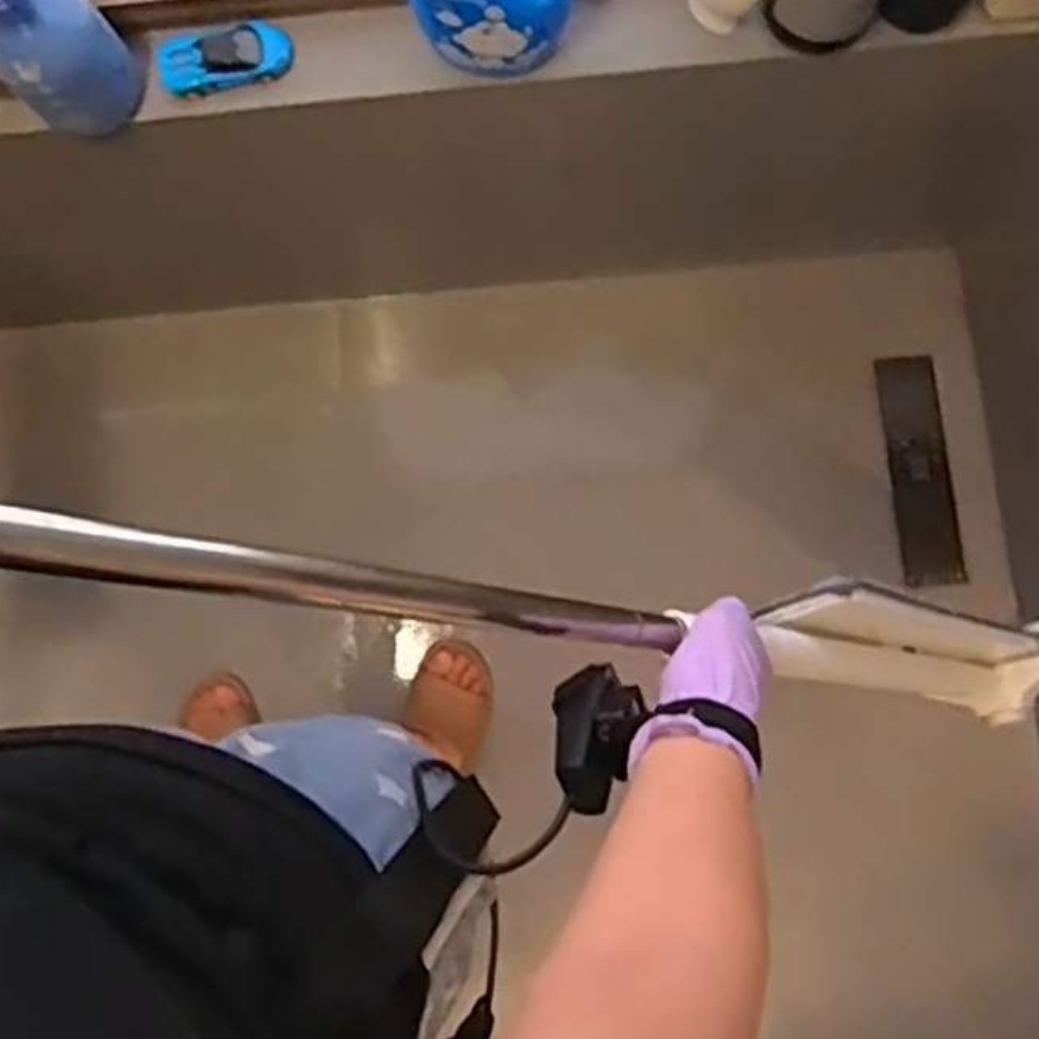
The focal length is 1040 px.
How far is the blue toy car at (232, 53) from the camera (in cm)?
89.4
